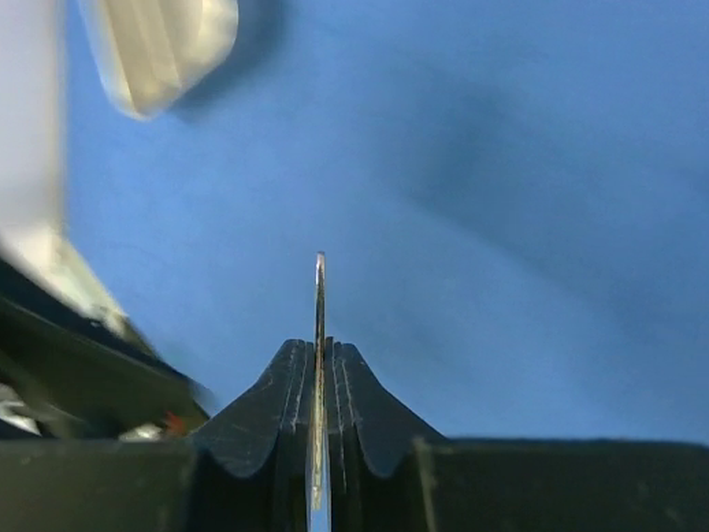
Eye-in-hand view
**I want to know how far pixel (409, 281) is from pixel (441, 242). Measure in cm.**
approx. 3 centimetres

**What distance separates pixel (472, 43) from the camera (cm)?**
approx. 25 centimetres

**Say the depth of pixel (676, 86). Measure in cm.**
approx. 20 centimetres

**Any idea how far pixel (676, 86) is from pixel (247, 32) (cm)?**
approx. 26 centimetres

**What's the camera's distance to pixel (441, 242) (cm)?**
approx. 29 centimetres

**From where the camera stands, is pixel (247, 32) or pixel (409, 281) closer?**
pixel (409, 281)

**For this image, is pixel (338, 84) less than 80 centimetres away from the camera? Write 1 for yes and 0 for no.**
1

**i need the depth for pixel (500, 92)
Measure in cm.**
approx. 25 centimetres

